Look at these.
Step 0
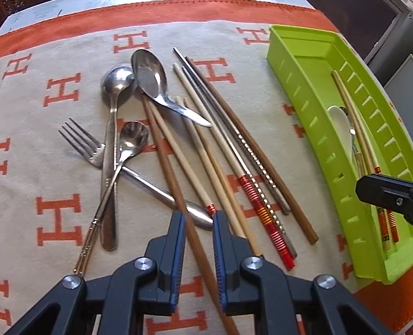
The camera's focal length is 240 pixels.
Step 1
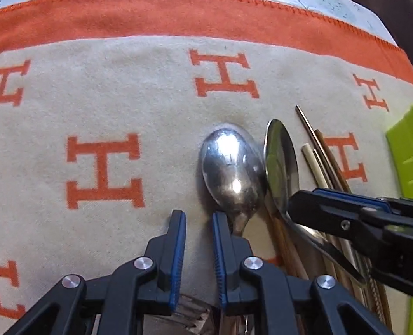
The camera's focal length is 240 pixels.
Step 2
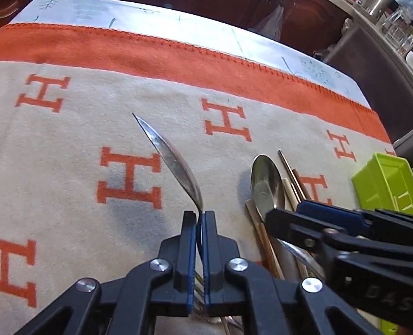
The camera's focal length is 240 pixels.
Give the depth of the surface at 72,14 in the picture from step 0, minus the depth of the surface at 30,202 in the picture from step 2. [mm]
162

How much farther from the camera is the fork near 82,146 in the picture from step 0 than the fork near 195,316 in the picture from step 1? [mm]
86

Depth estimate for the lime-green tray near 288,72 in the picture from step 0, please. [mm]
238

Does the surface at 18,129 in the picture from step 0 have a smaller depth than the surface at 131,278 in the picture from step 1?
No

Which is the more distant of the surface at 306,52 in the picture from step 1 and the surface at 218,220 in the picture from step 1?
surface at 306,52 in the picture from step 1

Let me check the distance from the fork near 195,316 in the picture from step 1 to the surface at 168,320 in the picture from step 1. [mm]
15

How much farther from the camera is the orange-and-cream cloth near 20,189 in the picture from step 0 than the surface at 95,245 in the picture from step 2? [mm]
42

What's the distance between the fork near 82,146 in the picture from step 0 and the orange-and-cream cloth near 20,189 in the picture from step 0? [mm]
78

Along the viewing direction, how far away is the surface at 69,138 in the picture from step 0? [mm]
203

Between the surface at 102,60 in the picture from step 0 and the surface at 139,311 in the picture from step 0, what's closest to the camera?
surface at 139,311 in the picture from step 0

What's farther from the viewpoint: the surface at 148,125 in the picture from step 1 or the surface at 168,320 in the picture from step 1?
surface at 148,125 in the picture from step 1

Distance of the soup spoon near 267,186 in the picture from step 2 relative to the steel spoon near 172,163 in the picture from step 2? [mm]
81

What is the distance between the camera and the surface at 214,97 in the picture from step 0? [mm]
237

